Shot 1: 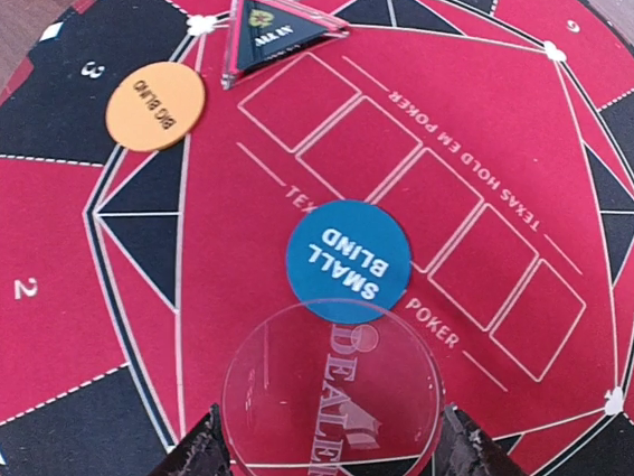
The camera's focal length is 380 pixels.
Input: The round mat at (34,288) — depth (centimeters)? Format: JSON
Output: {"estimate_cm": 14.0}
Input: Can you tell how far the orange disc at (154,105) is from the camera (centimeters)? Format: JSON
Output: {"estimate_cm": 15.7}
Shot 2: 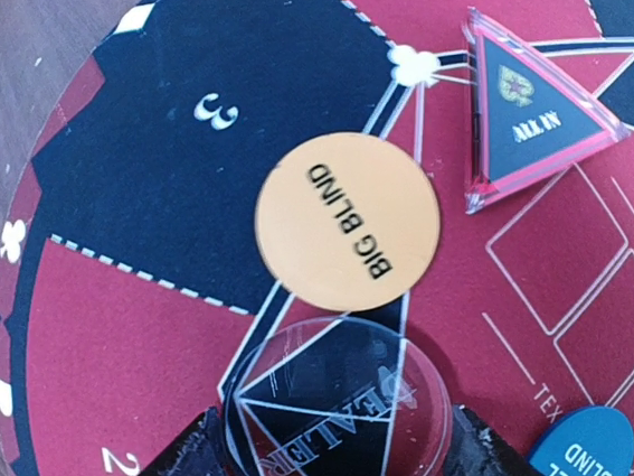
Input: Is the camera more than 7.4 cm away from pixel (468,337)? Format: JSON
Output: {"estimate": true}
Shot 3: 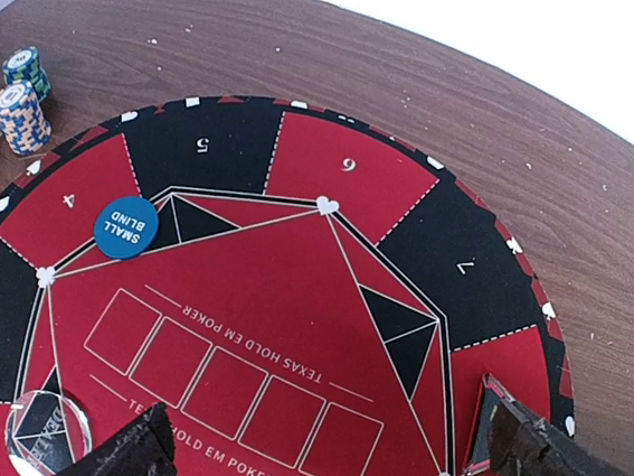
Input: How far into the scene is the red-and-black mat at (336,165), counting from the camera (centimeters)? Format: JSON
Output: {"estimate_cm": 29.0}
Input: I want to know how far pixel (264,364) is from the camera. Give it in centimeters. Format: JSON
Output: {"estimate_cm": 21.3}
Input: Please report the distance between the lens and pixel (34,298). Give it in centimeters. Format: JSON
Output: {"estimate_cm": 20.7}
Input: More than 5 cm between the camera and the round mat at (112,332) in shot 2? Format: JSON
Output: {"estimate": true}
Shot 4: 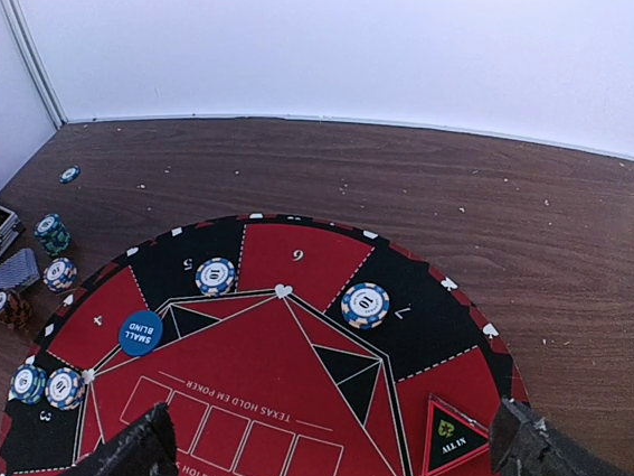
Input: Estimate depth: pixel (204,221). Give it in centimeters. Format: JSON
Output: {"estimate_cm": 42.0}
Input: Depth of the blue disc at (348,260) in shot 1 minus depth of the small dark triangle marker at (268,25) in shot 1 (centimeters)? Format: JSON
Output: {"estimate_cm": -2.3}
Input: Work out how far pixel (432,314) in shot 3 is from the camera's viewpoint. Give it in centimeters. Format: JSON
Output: {"estimate_cm": 24.1}
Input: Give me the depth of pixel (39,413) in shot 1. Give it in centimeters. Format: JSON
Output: {"estimate_cm": 12.7}
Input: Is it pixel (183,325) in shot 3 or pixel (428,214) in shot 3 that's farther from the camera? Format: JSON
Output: {"estimate": "pixel (428,214) in shot 3"}
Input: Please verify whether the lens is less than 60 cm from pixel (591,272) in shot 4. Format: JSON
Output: {"estimate": true}
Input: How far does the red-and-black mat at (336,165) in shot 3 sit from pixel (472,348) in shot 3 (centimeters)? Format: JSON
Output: {"estimate_cm": 16.8}
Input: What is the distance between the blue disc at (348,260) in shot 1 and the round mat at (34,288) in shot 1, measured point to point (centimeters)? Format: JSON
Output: {"estimate_cm": 14.3}
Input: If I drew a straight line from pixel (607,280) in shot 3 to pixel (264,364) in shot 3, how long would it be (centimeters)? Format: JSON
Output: {"estimate_cm": 30.6}
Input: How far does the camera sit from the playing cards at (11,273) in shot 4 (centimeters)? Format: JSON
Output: {"estimate_cm": 37.6}
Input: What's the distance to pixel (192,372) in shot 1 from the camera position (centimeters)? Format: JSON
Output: {"estimate_cm": 13.7}
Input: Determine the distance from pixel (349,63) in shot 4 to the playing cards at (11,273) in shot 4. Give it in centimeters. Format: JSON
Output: {"estimate_cm": 53.9}
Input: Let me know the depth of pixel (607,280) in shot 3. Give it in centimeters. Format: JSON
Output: {"estimate_cm": 27.7}
